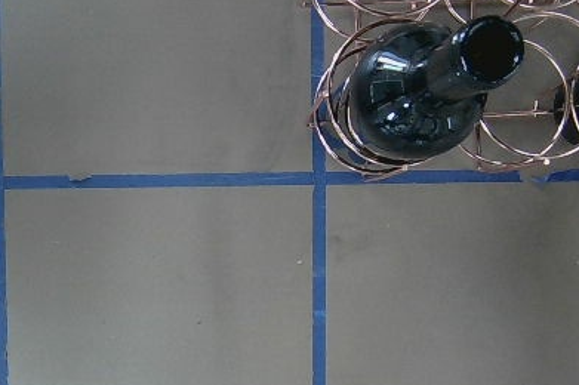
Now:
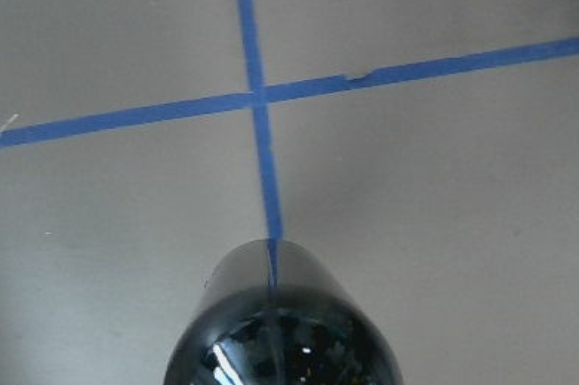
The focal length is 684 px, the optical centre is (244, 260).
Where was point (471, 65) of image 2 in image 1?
[170, 183]
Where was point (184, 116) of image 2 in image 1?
out of view
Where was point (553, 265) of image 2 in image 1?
[226, 353]
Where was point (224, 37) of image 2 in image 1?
out of view
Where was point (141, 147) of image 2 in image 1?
out of view
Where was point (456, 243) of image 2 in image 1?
[148, 324]
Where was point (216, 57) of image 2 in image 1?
out of view
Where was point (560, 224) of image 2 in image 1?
[234, 320]
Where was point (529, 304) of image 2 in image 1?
[205, 383]
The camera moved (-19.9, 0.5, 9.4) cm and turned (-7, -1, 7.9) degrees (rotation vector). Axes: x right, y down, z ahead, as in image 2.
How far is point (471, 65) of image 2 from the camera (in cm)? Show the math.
Same point in image 1: (170, 183)
Lens distortion: small
With the camera's turn undone = (170, 183) rotated by (7, 1, -7.9) degrees = (165, 108)
Shift in x = 165 - 471 = -306 px
Pixels from centre = 165 - 244 = -79 px
Depth = (focal length × move right - pixels from centre × move ahead) / shift = (684 × (-19.9) - (-79) × 9.4) / (-306) = (-13611.6 - (-742.6)) / (-306) = -12869 / (-306) = 42.1 cm
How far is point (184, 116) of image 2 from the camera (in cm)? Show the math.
Same point in image 1: out of view, so can't triangulate
Depth by eye ≈ 42.3 cm
